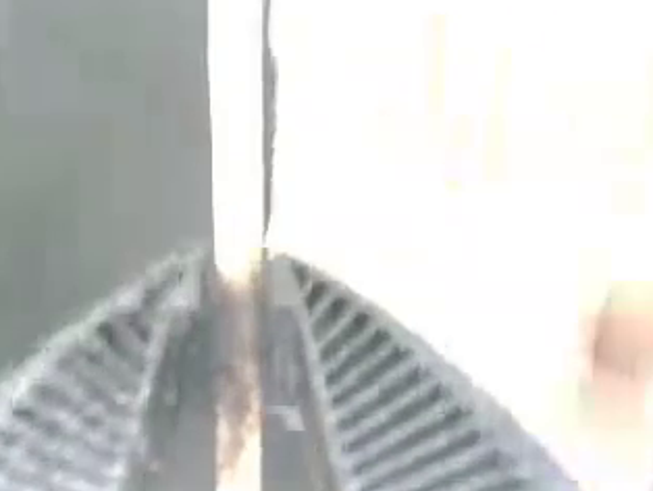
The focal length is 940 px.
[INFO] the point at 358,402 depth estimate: 0.11 metres
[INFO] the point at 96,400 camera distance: 0.10 metres
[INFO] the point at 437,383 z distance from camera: 0.11 metres
